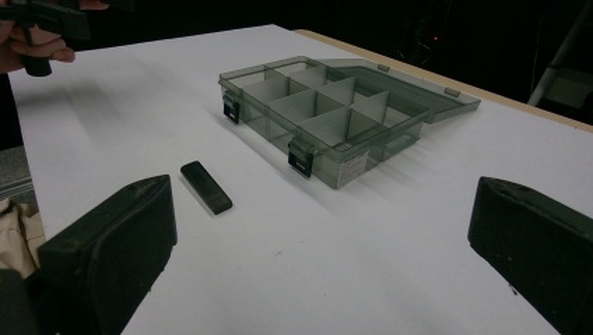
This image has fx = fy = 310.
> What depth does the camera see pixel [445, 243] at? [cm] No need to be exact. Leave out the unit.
22
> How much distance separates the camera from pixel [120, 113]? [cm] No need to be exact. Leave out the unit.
35
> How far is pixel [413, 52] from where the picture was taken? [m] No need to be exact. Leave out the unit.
1.87
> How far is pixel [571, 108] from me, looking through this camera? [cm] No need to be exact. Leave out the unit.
126
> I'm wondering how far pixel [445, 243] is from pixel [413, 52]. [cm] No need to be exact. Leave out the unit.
191
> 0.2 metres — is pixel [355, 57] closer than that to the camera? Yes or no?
No.
